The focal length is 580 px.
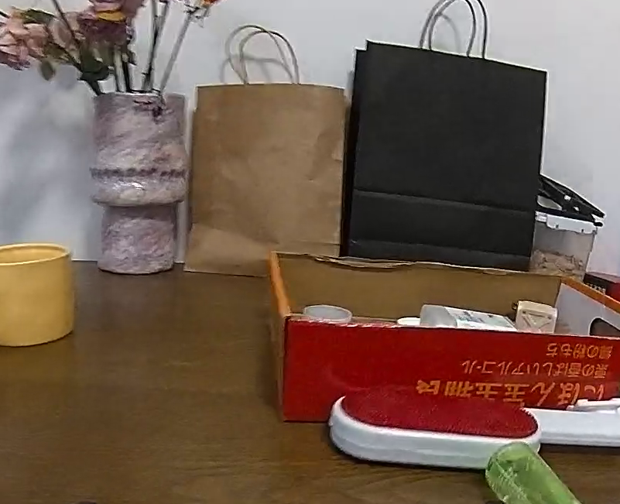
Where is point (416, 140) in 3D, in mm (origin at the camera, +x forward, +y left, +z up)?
(735, -136, 147)

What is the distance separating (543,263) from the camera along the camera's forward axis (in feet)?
2.56

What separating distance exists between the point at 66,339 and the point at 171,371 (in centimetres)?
12.7

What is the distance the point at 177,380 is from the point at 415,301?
10.90 inches

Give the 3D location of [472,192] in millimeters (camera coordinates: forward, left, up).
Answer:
(744, -213, 84)

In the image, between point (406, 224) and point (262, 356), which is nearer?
point (262, 356)

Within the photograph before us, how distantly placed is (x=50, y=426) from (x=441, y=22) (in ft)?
2.47

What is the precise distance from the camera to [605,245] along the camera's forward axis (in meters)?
0.88

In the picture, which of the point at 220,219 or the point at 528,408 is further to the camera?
the point at 220,219

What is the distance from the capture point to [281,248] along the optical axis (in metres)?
0.77

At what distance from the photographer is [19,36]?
1.899 ft

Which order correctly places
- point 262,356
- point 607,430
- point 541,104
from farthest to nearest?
point 541,104 > point 262,356 > point 607,430

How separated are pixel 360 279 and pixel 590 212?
16.22 inches

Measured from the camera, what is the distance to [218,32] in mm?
798

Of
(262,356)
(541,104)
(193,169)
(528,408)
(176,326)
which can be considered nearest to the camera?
(528,408)

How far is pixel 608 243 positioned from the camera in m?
0.88

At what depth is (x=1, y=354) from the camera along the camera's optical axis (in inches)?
17.36

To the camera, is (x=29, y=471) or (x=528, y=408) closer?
(x=29, y=471)

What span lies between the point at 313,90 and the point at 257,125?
0.294 feet

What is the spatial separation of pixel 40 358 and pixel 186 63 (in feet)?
1.69

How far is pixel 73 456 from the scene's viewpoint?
301 mm

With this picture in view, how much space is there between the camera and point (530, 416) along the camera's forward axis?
336mm

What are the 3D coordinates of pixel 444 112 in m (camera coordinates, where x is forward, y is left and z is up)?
(0.730, -0.174, 0.187)
